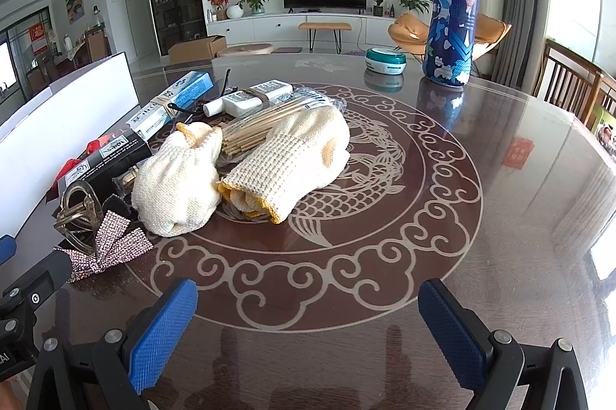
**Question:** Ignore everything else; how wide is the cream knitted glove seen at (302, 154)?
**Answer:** About 0.051 meters.

